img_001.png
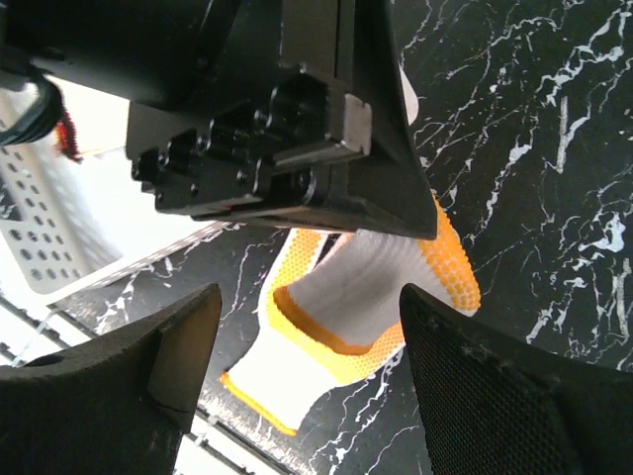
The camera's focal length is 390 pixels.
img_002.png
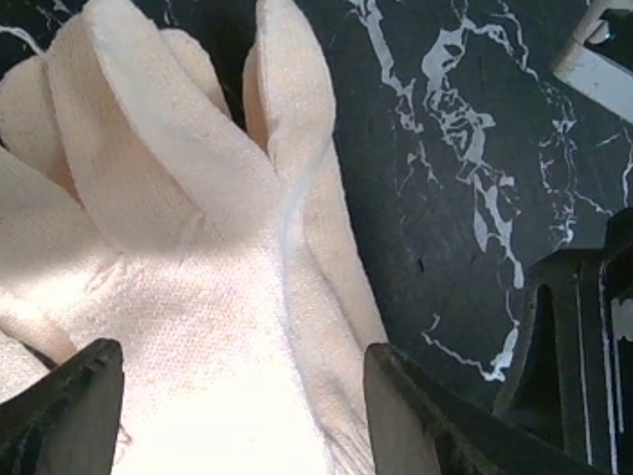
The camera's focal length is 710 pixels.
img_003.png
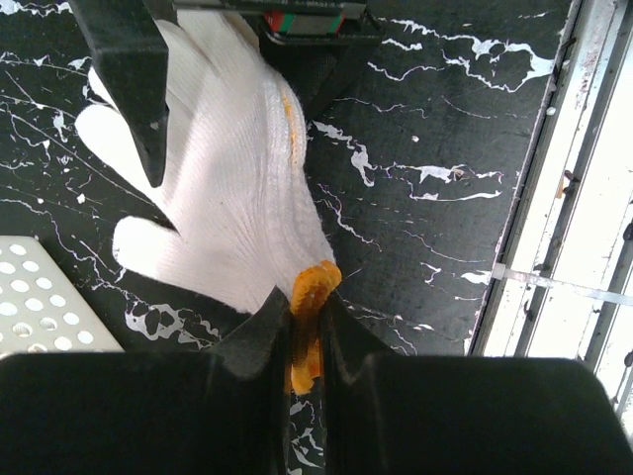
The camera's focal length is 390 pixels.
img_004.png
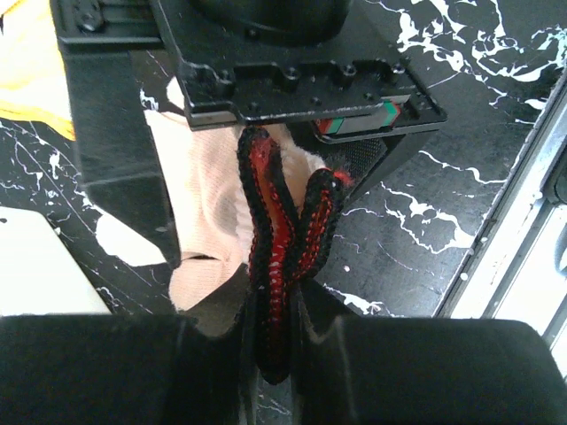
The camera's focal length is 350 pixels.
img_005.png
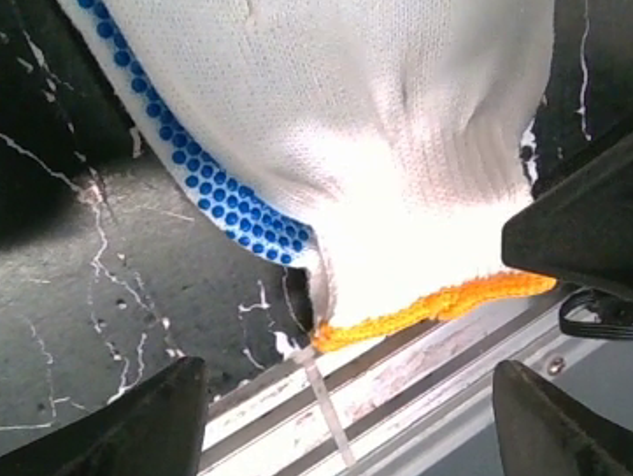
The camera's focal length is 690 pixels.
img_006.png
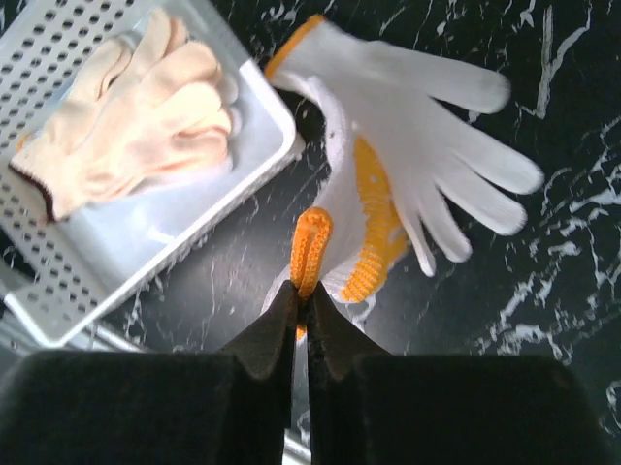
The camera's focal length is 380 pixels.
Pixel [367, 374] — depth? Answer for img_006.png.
Approx. 3.2 cm
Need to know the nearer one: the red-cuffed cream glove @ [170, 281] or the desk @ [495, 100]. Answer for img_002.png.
The red-cuffed cream glove
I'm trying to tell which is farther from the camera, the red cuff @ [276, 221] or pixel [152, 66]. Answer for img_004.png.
Pixel [152, 66]
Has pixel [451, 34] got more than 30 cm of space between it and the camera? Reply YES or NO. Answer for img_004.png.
NO
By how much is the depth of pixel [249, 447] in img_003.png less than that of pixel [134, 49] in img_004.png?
6.4 cm
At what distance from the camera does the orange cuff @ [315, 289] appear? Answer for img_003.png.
Approx. 12.3 cm
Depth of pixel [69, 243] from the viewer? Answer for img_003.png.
Approx. 26.3 cm
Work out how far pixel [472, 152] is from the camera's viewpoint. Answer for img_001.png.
Approx. 37.0 cm
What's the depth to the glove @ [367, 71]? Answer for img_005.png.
Approx. 18.9 cm
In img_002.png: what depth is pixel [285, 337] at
Approx. 19.7 cm
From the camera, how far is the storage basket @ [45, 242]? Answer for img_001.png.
Approx. 27.5 cm
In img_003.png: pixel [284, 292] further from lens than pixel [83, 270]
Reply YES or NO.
NO
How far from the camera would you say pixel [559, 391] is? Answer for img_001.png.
Approx. 5.3 cm
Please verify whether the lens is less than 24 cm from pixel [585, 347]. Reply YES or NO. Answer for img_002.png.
YES
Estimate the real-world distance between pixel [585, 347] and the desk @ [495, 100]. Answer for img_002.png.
Approx. 14.6 cm
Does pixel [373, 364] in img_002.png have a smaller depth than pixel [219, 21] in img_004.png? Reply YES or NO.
NO
